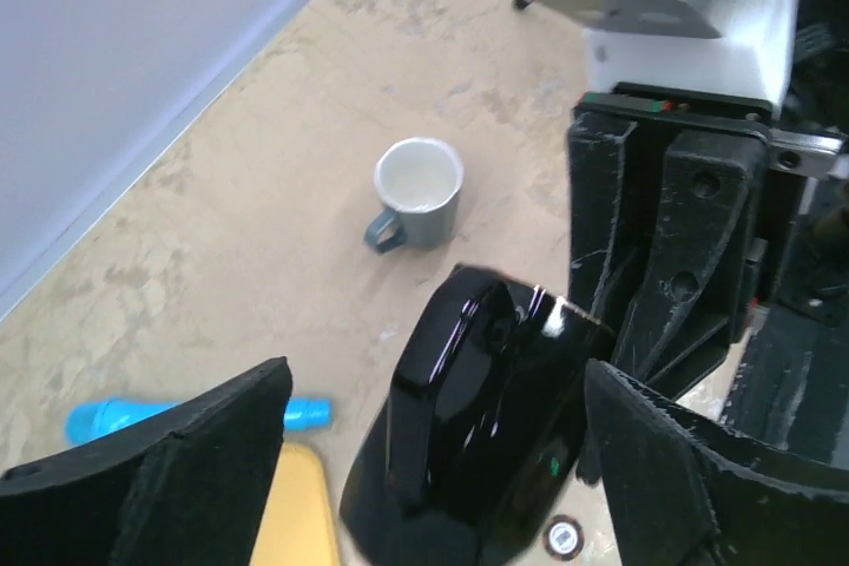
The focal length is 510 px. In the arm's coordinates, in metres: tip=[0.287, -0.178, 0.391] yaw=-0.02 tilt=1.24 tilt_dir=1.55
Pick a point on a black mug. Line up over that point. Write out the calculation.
Black mug: pixel (472, 445)
Where the gripper would land: (437, 370)
Offset right in the picture ≈ 0.010 m
Offset up in the picture ≈ -0.021 m
Picture right, in the arm's axes = (cos(yaw), sin(yaw)) = (cos(-0.02), sin(-0.02)) = (1.000, -0.020)
Picture up, in the arm's axes = (-sin(yaw), cos(yaw)) = (0.020, 1.000)
Move = offset right × picture right + offset up × picture up = 0.010 × (1.000, -0.020) + (-0.021) × (0.020, 1.000) = (0.010, -0.021) m
Goal = tip + move = (0.287, -0.178) + (0.010, -0.021) = (0.297, -0.199) m
Distance to move = √(0.010² + (-0.021)²) = 0.023 m
Already lined up (within 0.02 m)? 0.023 ≥ 0.02, so no
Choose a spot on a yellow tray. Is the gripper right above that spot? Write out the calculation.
Yellow tray: pixel (295, 543)
Where the gripper would land: (437, 370)
Offset right in the picture ≈ -0.144 m
Offset up in the picture ≈ -0.073 m
Picture right, in the arm's axes = (cos(yaw), sin(yaw)) = (cos(-0.02), sin(-0.02)) = (1.000, -0.020)
Picture up, in the arm's axes = (-sin(yaw), cos(yaw)) = (0.020, 1.000)
Move = offset right × picture right + offset up × picture up = -0.144 × (1.000, -0.020) + (-0.073) × (0.020, 1.000) = (-0.145, -0.070) m
Goal = tip + move = (0.287, -0.178) + (-0.145, -0.070) = (0.142, -0.248) m
Distance to move = √((-0.145)² + (-0.070)²) = 0.161 m
Lined up (within 0.02 m)? 0.161 ≥ 0.02, so no
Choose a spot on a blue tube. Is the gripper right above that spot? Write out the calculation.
Blue tube: pixel (100, 418)
Where the gripper would land: (437, 370)
Offset right in the picture ≈ -0.316 m
Offset up in the picture ≈ 0.032 m (measured parallel to the ground, though from here the point appears below the landing spot)
Picture right, in the arm's axes = (cos(yaw), sin(yaw)) = (cos(-0.02), sin(-0.02)) = (1.000, -0.020)
Picture up, in the arm's axes = (-sin(yaw), cos(yaw)) = (0.020, 1.000)
Move = offset right × picture right + offset up × picture up = -0.316 × (1.000, -0.020) + 0.032 × (0.020, 1.000) = (-0.315, 0.038) m
Goal = tip + move = (0.287, -0.178) + (-0.315, 0.038) = (-0.028, -0.140) m
Distance to move = √((-0.315)² + 0.038²) = 0.317 m
Lined up (within 0.02 m)? 0.317 ≥ 0.02, so no
